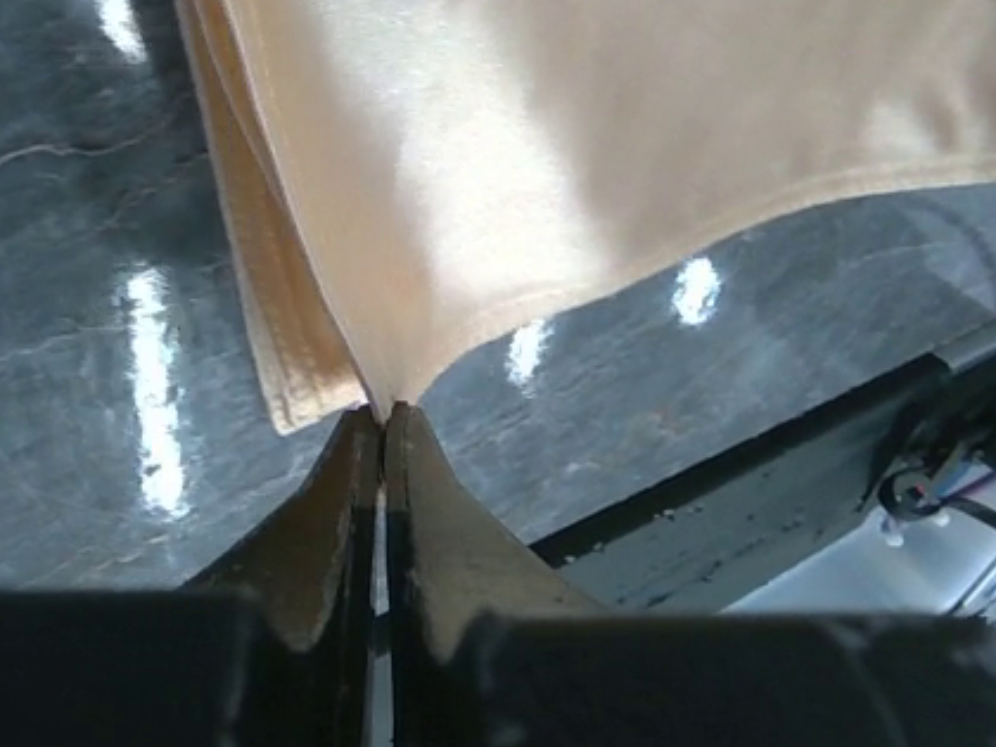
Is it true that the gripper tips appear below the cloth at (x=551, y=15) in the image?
yes
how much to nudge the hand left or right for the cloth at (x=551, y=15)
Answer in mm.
28 mm to the right
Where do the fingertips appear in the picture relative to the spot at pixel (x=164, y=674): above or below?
above
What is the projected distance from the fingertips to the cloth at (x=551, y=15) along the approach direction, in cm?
roughly 5.5 cm
